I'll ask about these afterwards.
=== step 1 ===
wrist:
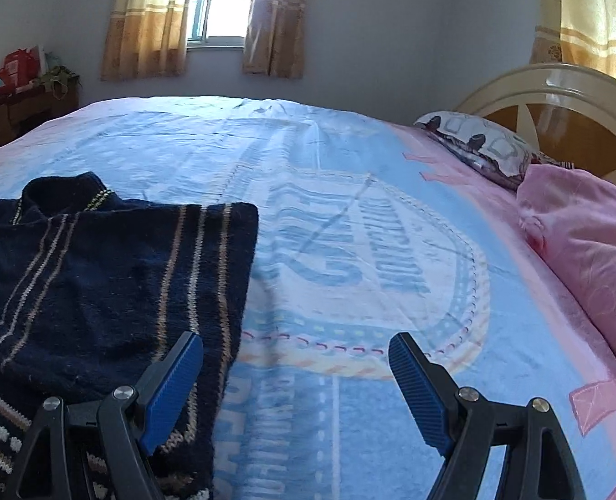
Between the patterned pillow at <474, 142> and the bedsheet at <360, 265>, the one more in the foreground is the bedsheet.
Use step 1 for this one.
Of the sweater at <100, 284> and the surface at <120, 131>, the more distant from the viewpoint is the surface at <120, 131>.
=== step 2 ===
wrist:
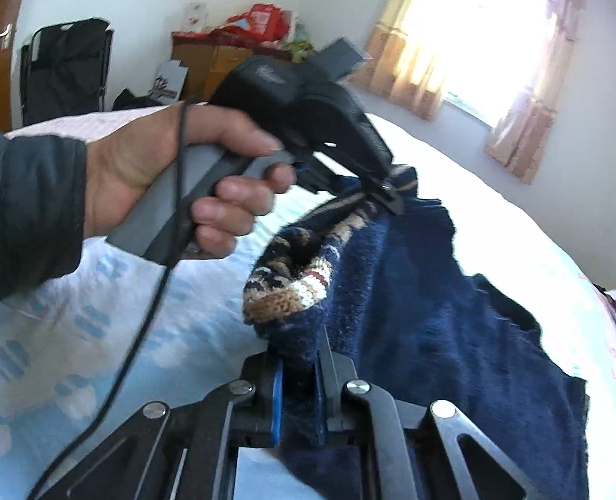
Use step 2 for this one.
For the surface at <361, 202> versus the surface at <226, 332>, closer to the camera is the surface at <226, 332>.
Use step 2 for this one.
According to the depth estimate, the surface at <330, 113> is 5 inches from the camera.
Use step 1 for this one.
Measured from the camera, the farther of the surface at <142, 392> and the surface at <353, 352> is the surface at <353, 352>.
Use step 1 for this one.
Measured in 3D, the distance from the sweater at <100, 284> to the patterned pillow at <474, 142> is 36 inches.
